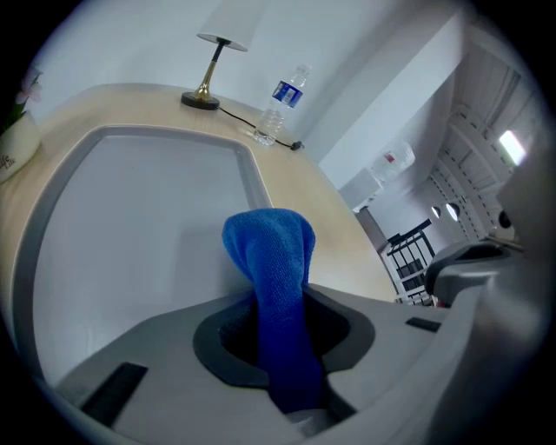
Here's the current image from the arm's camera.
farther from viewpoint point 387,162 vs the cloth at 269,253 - Point 387,162.
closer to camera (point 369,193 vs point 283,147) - Point 283,147.
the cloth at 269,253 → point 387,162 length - 60.5 inches.
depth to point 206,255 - 4.0 inches.
